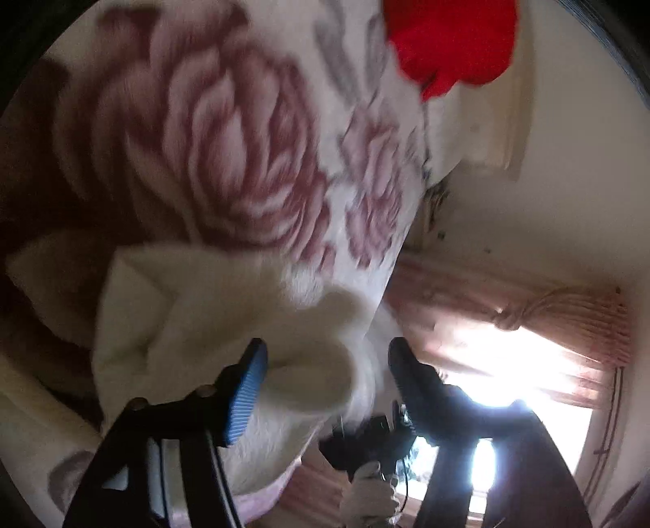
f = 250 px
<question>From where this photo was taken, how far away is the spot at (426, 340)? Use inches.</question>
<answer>About 59.2in from the camera.</answer>
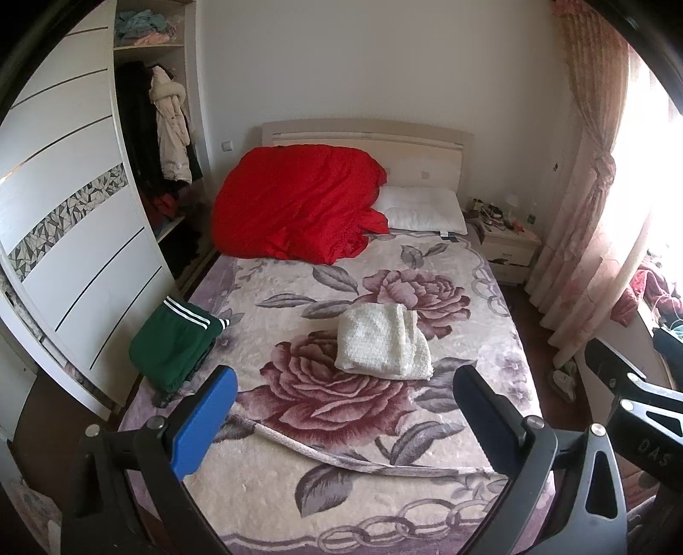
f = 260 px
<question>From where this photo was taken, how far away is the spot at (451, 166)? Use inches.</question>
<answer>About 53.5in from the camera.</answer>
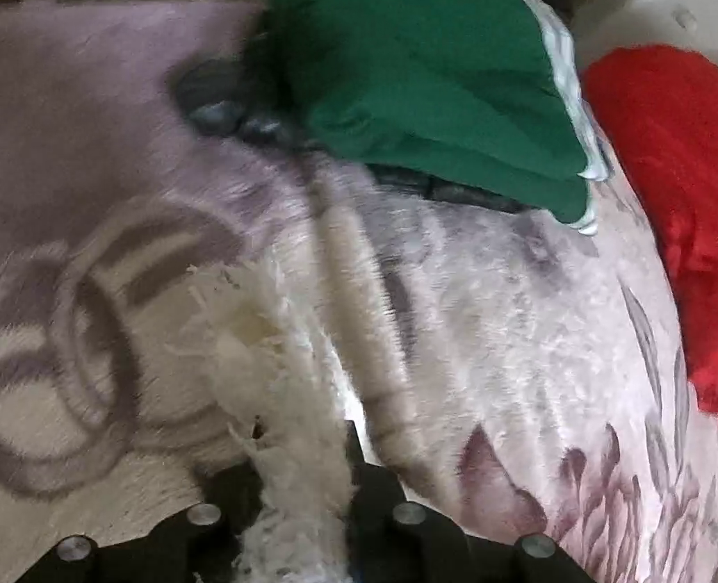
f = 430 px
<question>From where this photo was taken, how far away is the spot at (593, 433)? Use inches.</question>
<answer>About 14.3in from the camera.</answer>
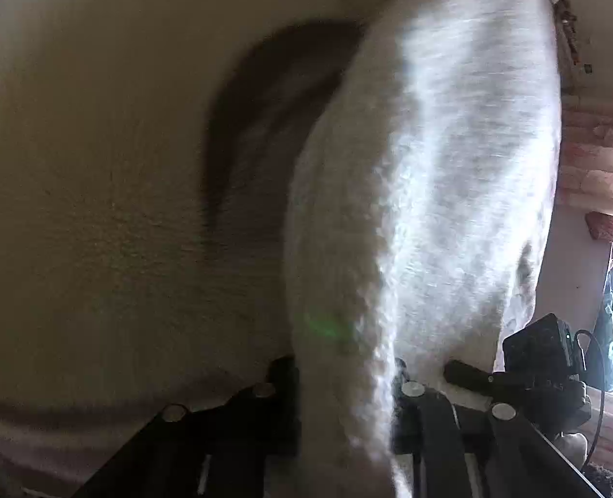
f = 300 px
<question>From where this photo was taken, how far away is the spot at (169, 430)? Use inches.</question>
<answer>About 2.6in from the camera.</answer>
